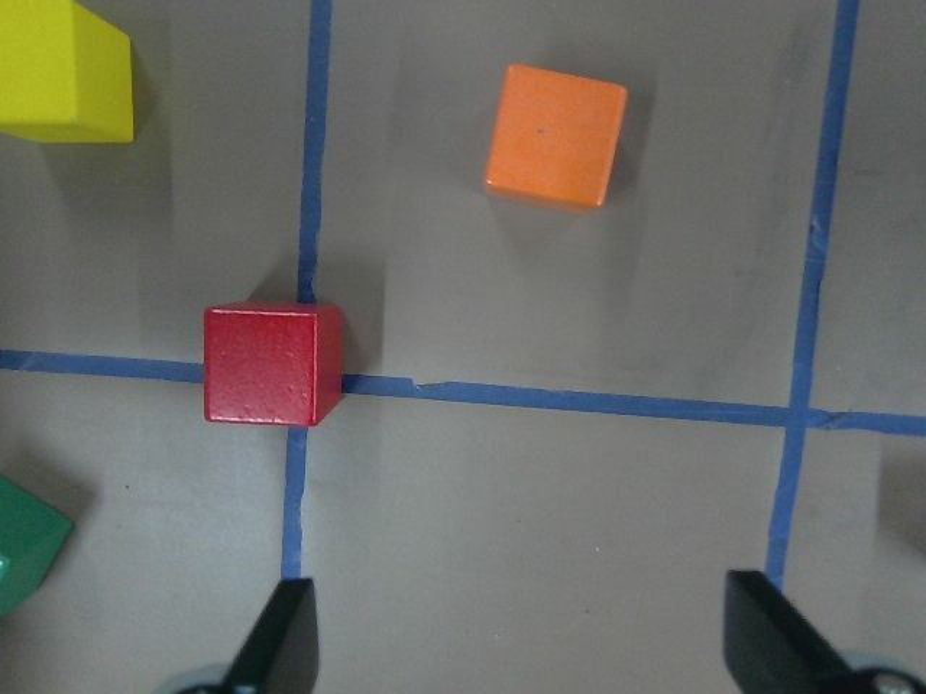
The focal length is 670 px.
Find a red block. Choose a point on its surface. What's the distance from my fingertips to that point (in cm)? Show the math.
Where the fingertips would meet: pixel (515, 589), depth: about 16.0 cm
Red block: pixel (275, 367), depth: about 28.5 cm
Ahead = object depth - fingertip depth = 28.5 - 16.0 = 12.5 cm
Right of the fingertips: about -9.2 cm
Down from the fingertips: about -4.9 cm
Straight-line distance = sqrt(ahead^2 + right^2 + down^2) = sqrt(12.5^2 + (-9.2)^2 + (-4.9)^2) = 16.3 cm
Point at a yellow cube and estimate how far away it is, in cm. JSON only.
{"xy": [65, 61], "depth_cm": 27.0}
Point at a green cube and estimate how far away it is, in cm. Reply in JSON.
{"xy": [34, 528], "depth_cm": 32.6}
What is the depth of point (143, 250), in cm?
33.0
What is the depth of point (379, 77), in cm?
31.7
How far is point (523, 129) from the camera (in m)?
0.27
